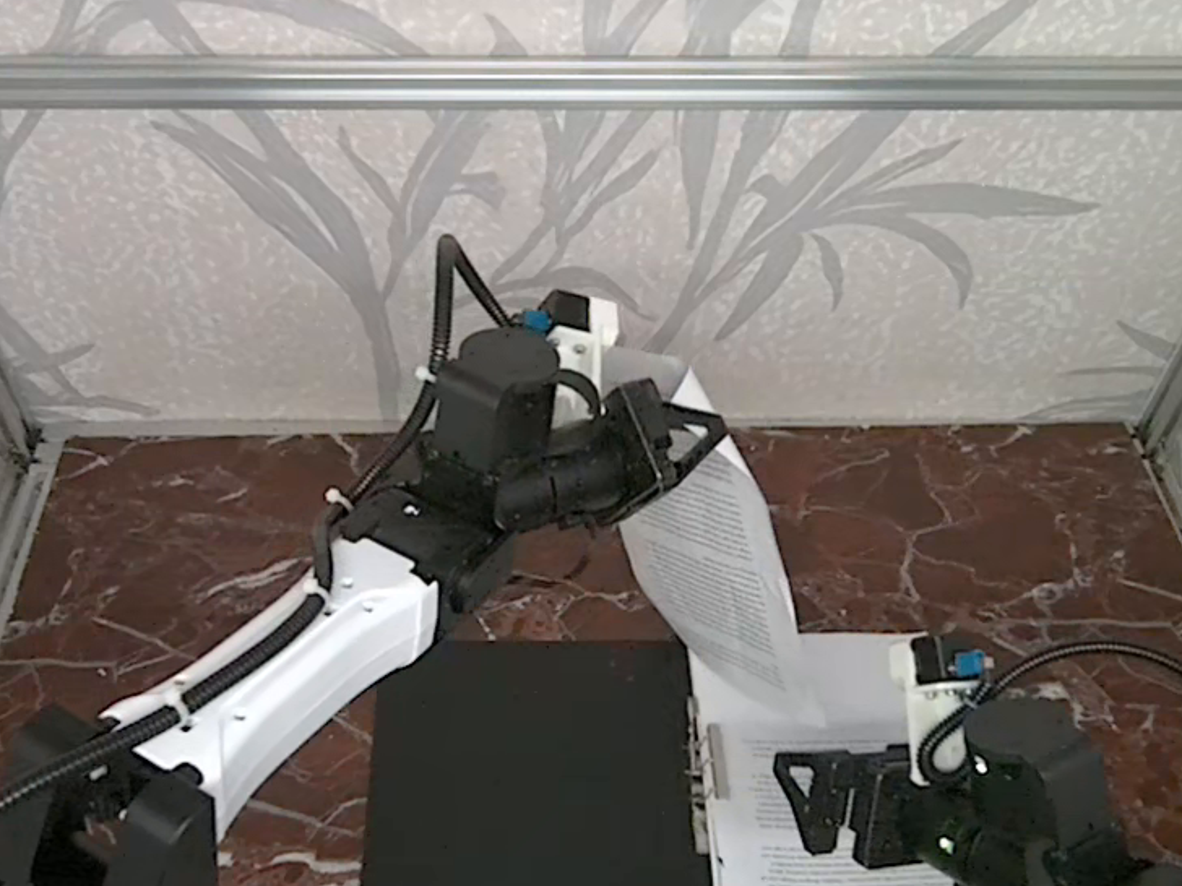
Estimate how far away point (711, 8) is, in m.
0.941
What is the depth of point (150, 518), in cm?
116.6
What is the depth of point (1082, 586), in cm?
112.2
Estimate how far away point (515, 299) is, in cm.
116.0
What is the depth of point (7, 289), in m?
1.131
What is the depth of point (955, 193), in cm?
107.6
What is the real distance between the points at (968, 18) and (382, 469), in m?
0.632
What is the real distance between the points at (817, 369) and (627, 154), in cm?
33.0
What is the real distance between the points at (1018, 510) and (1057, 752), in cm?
62.1
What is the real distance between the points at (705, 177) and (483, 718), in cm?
51.4
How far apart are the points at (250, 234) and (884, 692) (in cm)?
70.1
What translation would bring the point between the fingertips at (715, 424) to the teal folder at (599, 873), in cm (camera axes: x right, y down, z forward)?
-7.2, 33.9, 12.1
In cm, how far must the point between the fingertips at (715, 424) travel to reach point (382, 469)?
24.5
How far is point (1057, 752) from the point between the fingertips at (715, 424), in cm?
30.7
